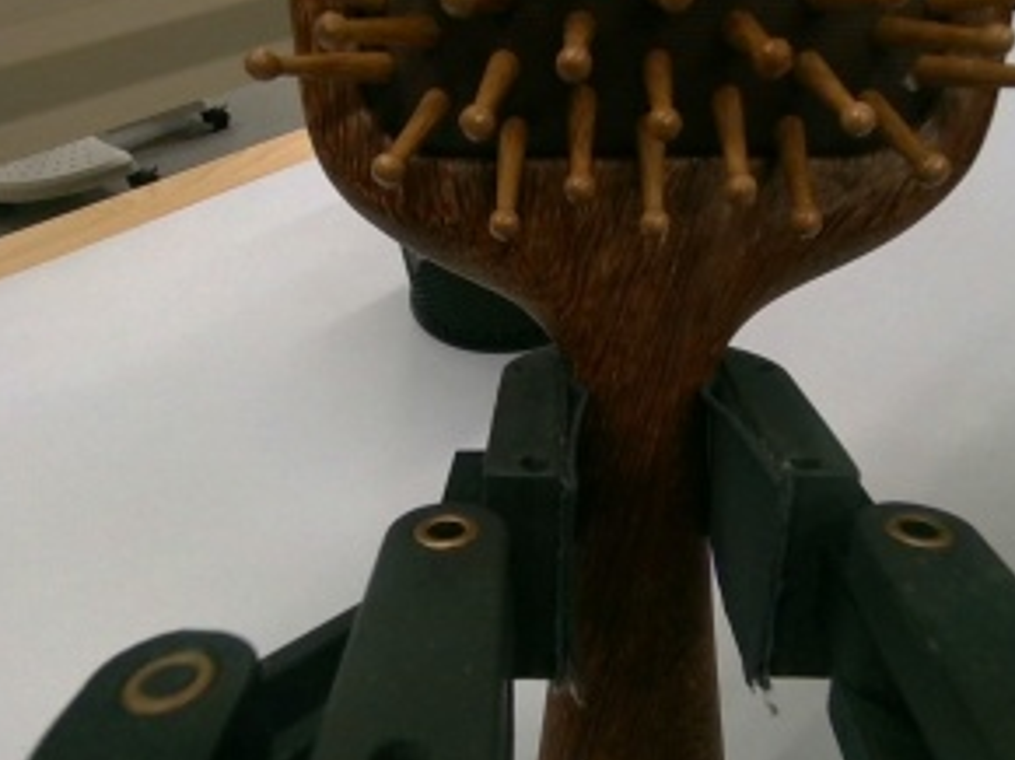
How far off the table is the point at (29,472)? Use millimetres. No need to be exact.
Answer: 0 mm
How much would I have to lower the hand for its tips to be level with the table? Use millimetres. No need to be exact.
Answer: 94 mm
